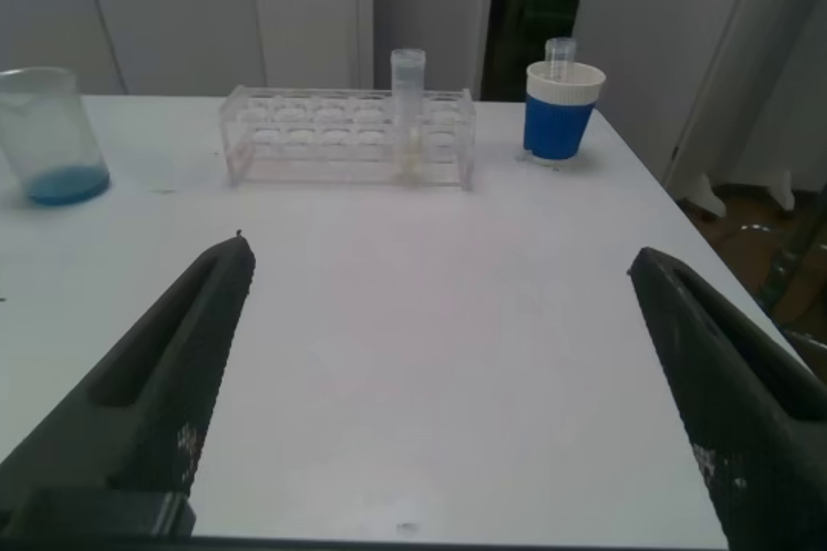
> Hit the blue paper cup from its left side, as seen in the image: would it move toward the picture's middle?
No
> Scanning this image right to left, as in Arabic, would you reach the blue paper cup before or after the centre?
Before
